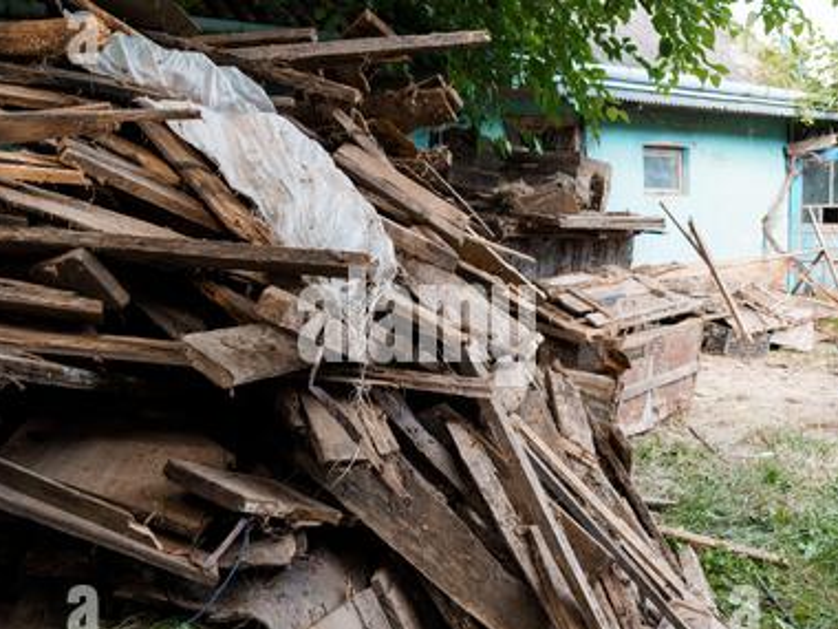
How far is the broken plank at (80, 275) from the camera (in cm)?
309.0
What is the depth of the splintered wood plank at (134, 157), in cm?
385.7
